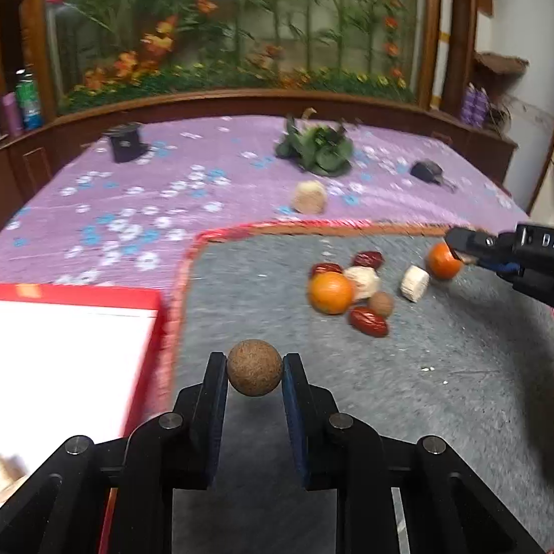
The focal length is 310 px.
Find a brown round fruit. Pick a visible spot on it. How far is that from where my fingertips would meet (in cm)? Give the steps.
Where the fingertips would meet: at (252, 371), depth ≈ 13.1 cm
Brown round fruit: at (255, 362), depth ≈ 10.8 cm
Ahead = object depth - fingertip depth = 10.8 - 13.1 = -2.3 cm
Right of the fingertips ≈ 0.1 cm
Down from the fingertips ≈ -0.9 cm
Straight-line distance = sqrt(ahead^2 + right^2 + down^2) = sqrt((-2.3)^2 + 0.1^2 + (-0.9)^2) = 2.5 cm
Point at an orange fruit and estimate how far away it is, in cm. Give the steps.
Position in the image: (330, 292)
Edge pixels: (308, 293), (353, 293)
Apparent size = 353 - 308 = 45 px
Actual size ≈ 3.3 cm
Distance from the camera = focal length * actual size / apparent size = 310 * 3.3 / 45 = 22.7 cm
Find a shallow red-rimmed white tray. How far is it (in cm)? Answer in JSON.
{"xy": [9, 369], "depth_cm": 18.2}
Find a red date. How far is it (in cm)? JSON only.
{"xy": [363, 319], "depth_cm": 21.2}
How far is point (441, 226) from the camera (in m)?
0.317
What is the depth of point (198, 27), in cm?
94.1
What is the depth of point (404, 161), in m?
0.495
